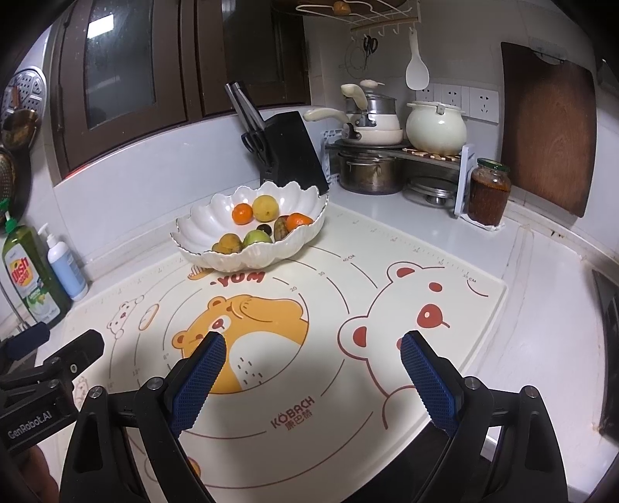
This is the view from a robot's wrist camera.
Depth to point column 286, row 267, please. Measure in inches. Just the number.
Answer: 14.6
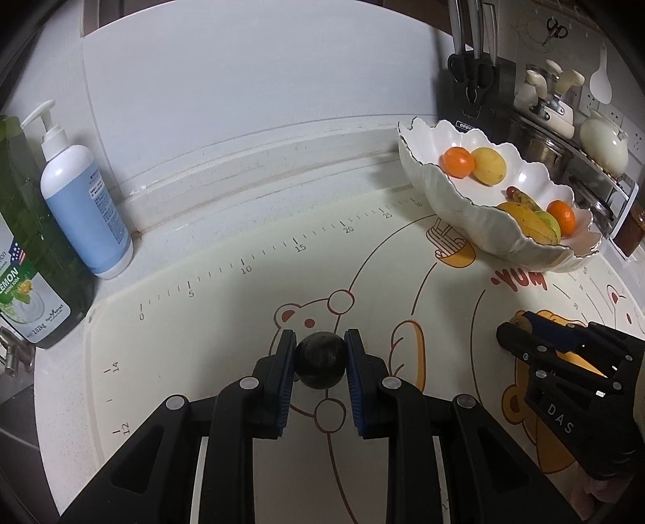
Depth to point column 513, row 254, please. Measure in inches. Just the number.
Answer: 6.2
